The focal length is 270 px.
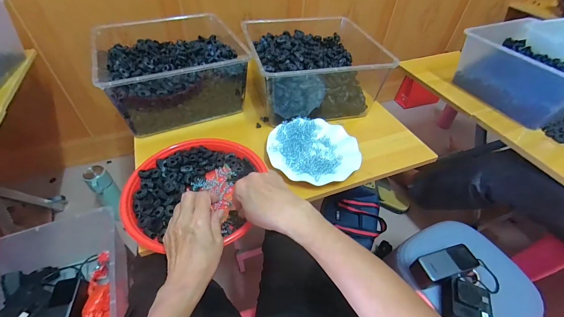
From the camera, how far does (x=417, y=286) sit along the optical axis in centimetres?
57.4

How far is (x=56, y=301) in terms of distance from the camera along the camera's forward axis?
56.5 centimetres

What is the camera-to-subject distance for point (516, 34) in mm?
783

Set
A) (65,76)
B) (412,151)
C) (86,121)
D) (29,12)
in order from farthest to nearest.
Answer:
1. (86,121)
2. (65,76)
3. (29,12)
4. (412,151)

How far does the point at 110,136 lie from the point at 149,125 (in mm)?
842

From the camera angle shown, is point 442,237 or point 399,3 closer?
point 442,237

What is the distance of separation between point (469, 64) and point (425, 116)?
2.887ft

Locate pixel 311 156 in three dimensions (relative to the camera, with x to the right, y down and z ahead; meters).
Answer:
(0.061, -0.004, 0.546)

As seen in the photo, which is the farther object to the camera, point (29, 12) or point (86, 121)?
point (86, 121)

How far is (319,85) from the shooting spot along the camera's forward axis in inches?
24.25

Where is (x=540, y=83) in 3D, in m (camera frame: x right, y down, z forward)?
(0.573, -0.166, 0.593)

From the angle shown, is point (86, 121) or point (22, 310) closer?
point (22, 310)

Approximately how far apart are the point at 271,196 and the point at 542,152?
2.564 feet

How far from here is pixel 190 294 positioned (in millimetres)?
316

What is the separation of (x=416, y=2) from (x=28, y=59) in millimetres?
1594

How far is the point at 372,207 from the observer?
1.01 metres

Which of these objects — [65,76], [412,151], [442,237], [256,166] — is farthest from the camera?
[65,76]

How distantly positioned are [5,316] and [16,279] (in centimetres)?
9.9

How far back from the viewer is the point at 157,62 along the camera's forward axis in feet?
2.01

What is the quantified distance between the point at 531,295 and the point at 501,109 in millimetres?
433

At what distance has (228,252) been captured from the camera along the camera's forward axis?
829 mm

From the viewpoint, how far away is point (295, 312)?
1.556 ft

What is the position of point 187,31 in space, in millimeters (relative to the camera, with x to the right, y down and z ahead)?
(-325, -438, 922)
